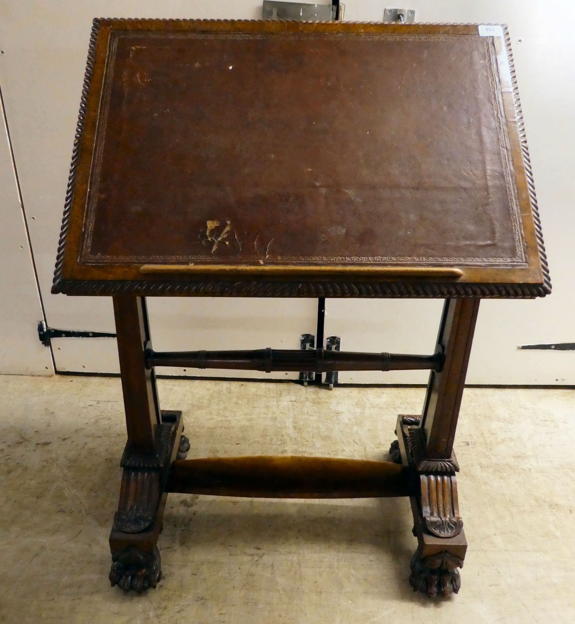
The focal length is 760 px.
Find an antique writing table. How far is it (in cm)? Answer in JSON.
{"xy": [297, 224], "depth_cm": 118.0}
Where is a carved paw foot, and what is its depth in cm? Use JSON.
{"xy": [436, 573], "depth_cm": 138.2}
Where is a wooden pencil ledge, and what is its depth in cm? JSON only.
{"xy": [305, 269], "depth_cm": 114.6}
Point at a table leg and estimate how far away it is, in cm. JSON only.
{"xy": [140, 455], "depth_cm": 145.1}
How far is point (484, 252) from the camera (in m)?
1.167
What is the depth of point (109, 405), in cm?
190.1
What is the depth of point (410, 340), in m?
1.948
